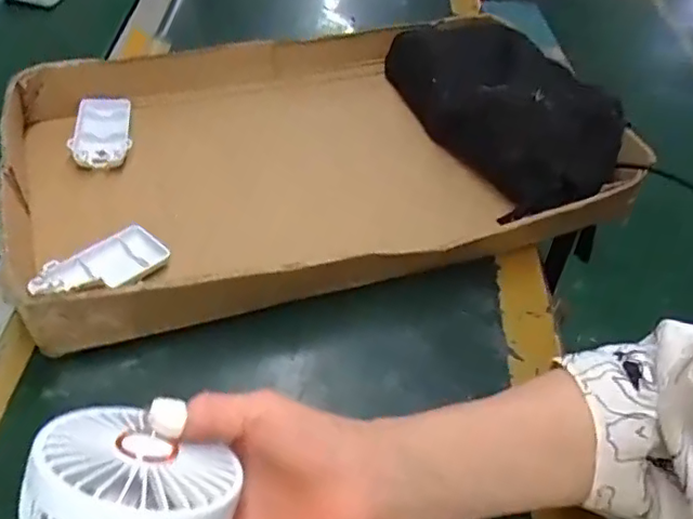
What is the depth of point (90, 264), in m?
0.443
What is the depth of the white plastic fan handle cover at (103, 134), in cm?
55.6
